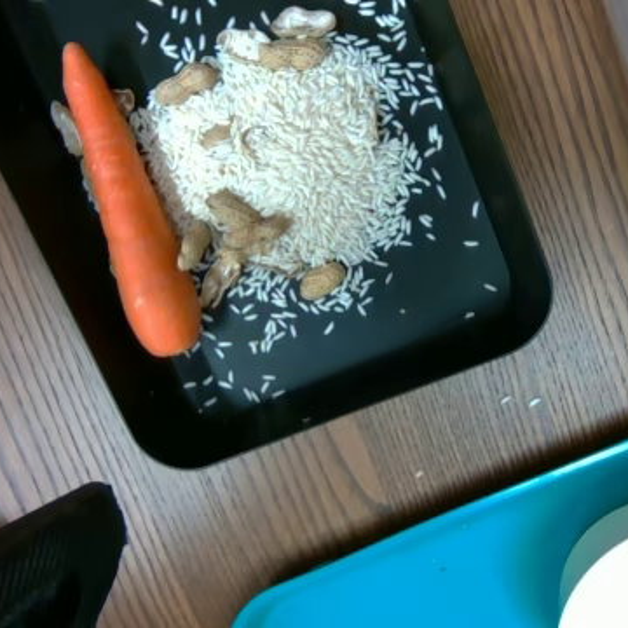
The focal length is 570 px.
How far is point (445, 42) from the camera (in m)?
0.232
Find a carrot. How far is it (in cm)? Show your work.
Pixel: (156, 286)
Opposite edges: (68, 43), (178, 351)
Size in pixels = sqrt((178 - 68)**2 + (351 - 43)**2) = 327 px
True size ~ 13.5 cm
Depth = focal length * true size / size in pixels = 570 * 13.5 / 327 = 23.5 cm
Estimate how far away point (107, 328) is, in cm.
24.6
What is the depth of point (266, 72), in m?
0.242
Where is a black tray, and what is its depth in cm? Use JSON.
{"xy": [393, 349], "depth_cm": 26.8}
